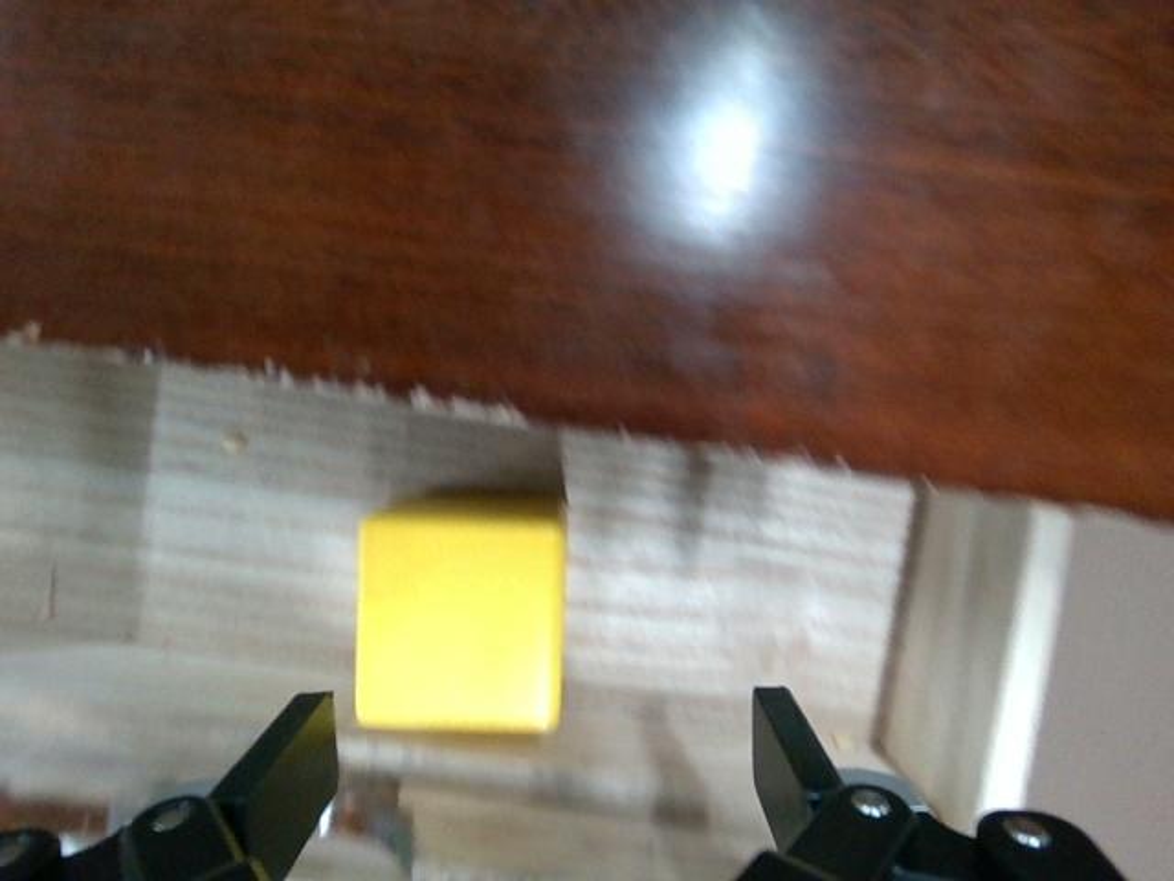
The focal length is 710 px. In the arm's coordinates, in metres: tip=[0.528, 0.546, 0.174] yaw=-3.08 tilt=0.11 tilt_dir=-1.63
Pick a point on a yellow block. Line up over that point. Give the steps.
Yellow block: pixel (459, 652)
Spot straight below the gripper: (545, 692)
Offset right in the image ≈ -0.020 m
Offset up in the image ≈ 0.009 m
Image right, in the arm's axes = (cos(yaw), sin(yaw)) = (cos(-3.08), sin(-3.08)) = (-0.998, -0.062)
Image up, in the arm's axes = (-sin(yaw), cos(yaw)) = (0.062, -0.998)
Move = offset right · image right + offset up · image up = -0.020 · (-0.998, -0.062) + 0.009 · (0.062, -0.998) = (0.021, -0.008) m
New position = tip + move = (0.528, 0.546) + (0.021, -0.008) = (0.549, 0.538) m
Distance to move = √(0.021² + (-0.008)²) = 0.022 m
Lined up before the move (within 0.02 m)? 0.022 ≥ 0.02, so no
